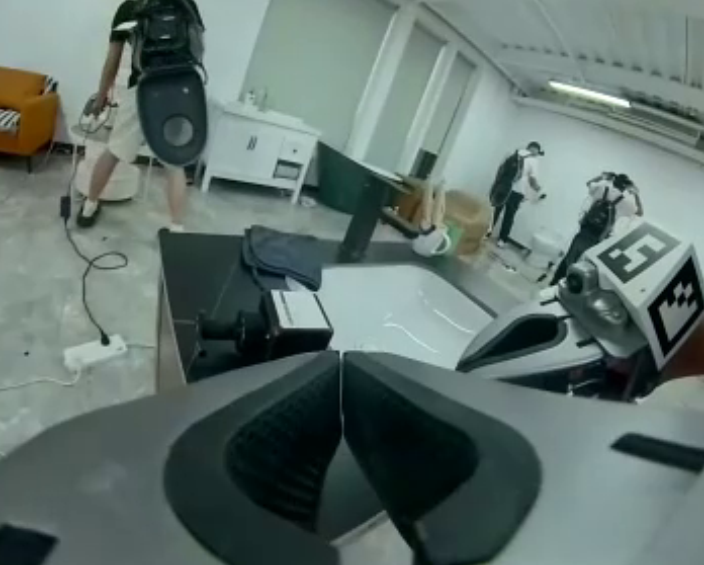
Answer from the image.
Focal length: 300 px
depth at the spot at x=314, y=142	274 cm
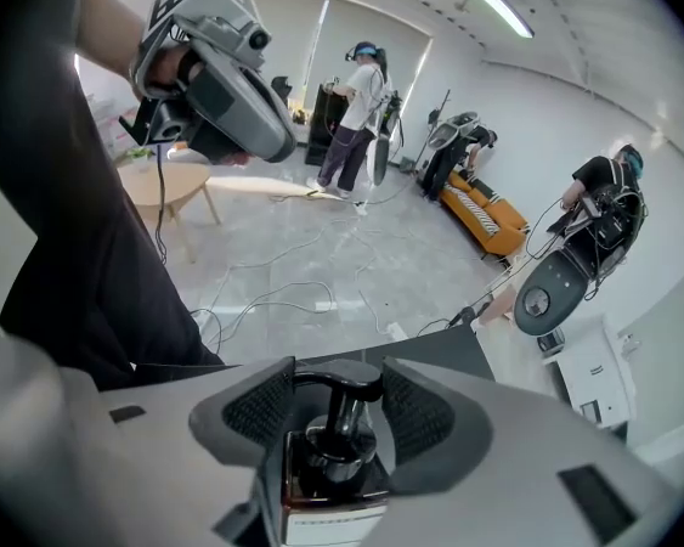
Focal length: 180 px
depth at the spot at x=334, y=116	180 cm
